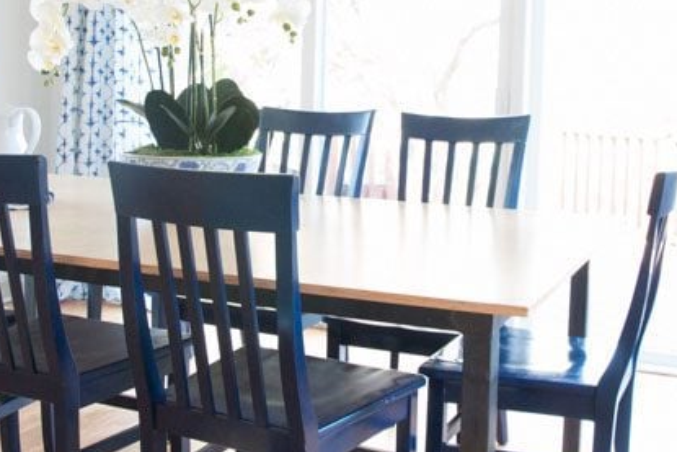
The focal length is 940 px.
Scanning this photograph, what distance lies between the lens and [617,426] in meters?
2.24

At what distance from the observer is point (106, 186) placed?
2.94 meters

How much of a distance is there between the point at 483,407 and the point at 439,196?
287 centimetres

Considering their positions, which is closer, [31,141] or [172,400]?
[172,400]

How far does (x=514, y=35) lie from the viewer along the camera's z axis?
388 cm

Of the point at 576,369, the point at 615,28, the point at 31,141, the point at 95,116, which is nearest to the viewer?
the point at 576,369

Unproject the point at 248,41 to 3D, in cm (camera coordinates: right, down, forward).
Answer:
(-23, -48, 243)

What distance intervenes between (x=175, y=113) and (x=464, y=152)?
2172mm

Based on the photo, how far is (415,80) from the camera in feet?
13.8

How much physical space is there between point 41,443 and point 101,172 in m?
1.95

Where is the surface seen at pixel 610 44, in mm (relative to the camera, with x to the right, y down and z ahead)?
(1113, -741, 3786)

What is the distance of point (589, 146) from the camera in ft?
12.8

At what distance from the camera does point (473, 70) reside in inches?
159

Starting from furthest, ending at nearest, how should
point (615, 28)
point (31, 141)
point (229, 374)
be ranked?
point (615, 28)
point (31, 141)
point (229, 374)

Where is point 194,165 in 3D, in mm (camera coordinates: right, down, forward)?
(-346, -146, 2257)

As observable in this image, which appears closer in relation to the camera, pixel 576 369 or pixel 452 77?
pixel 576 369

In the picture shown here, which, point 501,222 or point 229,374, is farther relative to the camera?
point 501,222

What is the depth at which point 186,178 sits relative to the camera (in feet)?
5.25

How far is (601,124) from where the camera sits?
387 cm

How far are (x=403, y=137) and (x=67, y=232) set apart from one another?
49.3 inches

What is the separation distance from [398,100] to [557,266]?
2.44 m

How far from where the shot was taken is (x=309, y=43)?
435 centimetres

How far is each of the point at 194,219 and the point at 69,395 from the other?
0.60 meters
